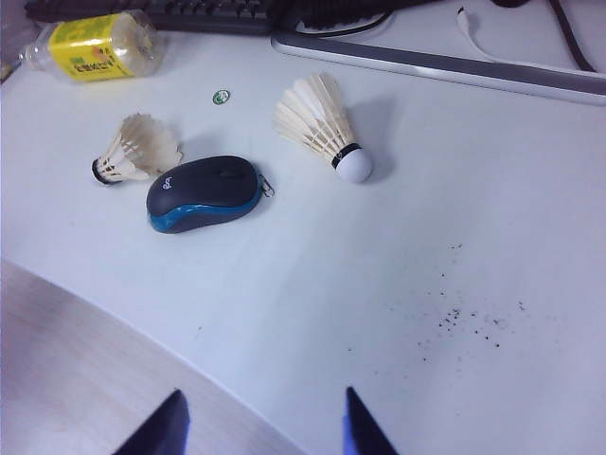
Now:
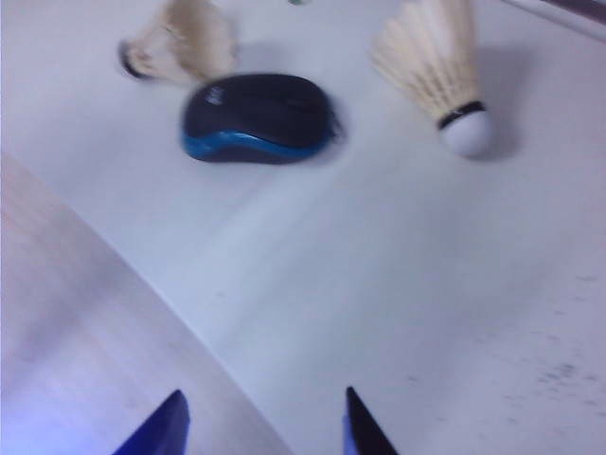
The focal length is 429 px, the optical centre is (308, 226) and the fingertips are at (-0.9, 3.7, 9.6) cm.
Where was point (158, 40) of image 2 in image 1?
[118, 153]
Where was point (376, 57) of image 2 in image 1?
[277, 129]
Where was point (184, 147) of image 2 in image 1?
[153, 226]
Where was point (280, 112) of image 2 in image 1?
[219, 183]
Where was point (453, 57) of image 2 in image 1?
[327, 118]
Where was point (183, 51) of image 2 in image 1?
[139, 157]
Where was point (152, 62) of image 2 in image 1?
[117, 169]
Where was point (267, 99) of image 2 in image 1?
[207, 176]
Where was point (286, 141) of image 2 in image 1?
[227, 203]
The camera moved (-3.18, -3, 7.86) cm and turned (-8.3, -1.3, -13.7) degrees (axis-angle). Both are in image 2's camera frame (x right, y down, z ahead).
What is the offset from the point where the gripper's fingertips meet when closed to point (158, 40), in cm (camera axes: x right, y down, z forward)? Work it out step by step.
In image 1: (118, 153)
Lens distortion: small
With the camera's turn undone = (118, 153) rotated by (8.3, 1.3, 13.7) degrees = (152, 44)
Shift in x = 152 − 158 = -6 px, too small to triangulate
Depth by eye ≈ 27.1 cm
Right of the camera ≈ -9.4 cm
Down from the camera ≈ -11.6 cm
Offset = (right, down, depth) − fingertips = (-9.4, -11.6, 27.1) − (-0.9, 3.7, 9.6) = (-8.5, -15.3, 17.5) cm
Is that point where the fingertips would close? no
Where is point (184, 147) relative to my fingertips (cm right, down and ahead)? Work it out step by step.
In image 1: (153, 226)
Lens distortion: small
With the camera's turn undone = (153, 226) rotated by (8.3, 1.3, 13.7) degrees = (173, 128)
Shift in y = 128 − 147 = -19 px
Pixels from centre = 128 − 226 = -98 px
Depth = (focal length × move down − pixels from centre × move ahead) ÷ shift = (429 × (-3) − (-98) × 7.86) ÷ (-19) = (-1287 − (-770.28)) ÷ (-19) = -516.72 ÷ (-19) = 27.2 cm
Right of the camera = (x − centre x) × depth ÷ focal length = (184 − 308) × 27.2 ÷ 429 = -7.9 cm
Down from the camera = (y − centre y) × depth ÷ focal length = (147 − 226) × 27.2 ÷ 429 = -5.0 cm
Offset = (right, down, depth) − fingertips = (-7.9, -5.0, 27.2) − (-0.9, 3.7, 9.6) = (-7.0, -8.7, 17.6) cm
Is that point where the fingertips would close? no
